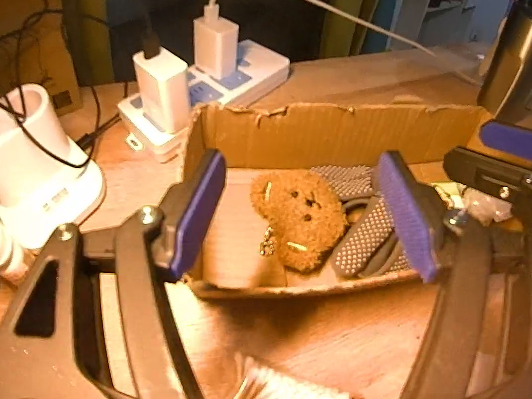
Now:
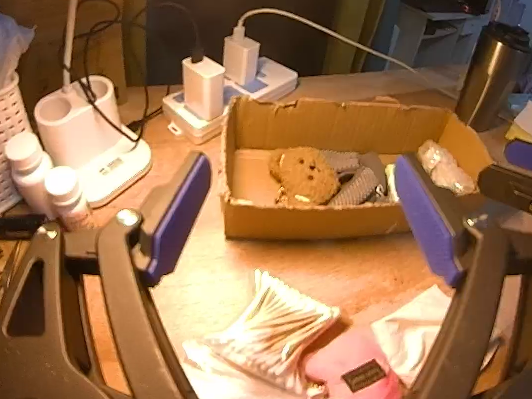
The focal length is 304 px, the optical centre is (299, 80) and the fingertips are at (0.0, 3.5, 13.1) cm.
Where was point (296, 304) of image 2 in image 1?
[292, 398]
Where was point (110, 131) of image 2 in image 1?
[47, 158]
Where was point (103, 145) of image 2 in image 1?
[45, 173]
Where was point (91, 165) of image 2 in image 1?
[33, 200]
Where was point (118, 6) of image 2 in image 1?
out of view
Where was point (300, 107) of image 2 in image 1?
[292, 115]
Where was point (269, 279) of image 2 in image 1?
[254, 369]
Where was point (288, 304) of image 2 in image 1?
out of view
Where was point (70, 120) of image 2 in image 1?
out of view
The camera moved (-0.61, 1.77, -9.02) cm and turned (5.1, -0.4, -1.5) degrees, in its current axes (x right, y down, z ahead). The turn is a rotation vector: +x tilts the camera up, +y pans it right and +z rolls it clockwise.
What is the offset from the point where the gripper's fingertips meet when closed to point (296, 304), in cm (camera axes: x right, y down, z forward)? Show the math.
In image 1: (292, 398)
Lens distortion: too large to triangulate
Depth by eye ≈ 16.3 cm
Right of the camera ≈ -0.2 cm
Down from the camera ≈ 15.0 cm
From the fingertips = (right, down, depth) - fingertips = (-0.2, 15.0, 16.3) - (0.0, 3.5, 13.1) = (-0.2, 11.5, 3.2) cm
If I closed now, would that point be between the fingertips? no
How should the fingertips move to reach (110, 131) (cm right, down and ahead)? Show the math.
In image 1: (47, 158)
Lens distortion: too large to triangulate
Depth by eye ≈ 26.0 cm
Right of the camera ≈ -19.0 cm
Down from the camera ≈ 5.2 cm
From the fingertips = (right, down, depth) - fingertips = (-19.0, 5.2, 26.0) - (0.0, 3.5, 13.1) = (-19.0, 1.7, 12.9) cm
If I closed now, would that point be between the fingertips? no
